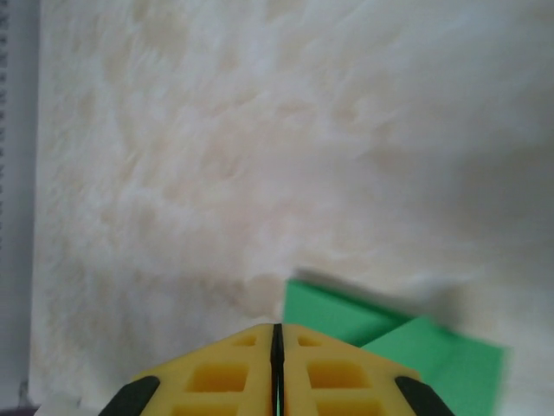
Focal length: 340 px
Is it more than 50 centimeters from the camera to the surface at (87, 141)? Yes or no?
no

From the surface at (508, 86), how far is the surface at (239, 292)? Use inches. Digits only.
6.4

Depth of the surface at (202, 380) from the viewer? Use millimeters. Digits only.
69

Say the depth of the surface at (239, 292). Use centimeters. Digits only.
20.5

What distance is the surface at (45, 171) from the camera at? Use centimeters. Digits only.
50.3

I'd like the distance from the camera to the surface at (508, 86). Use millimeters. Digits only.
114

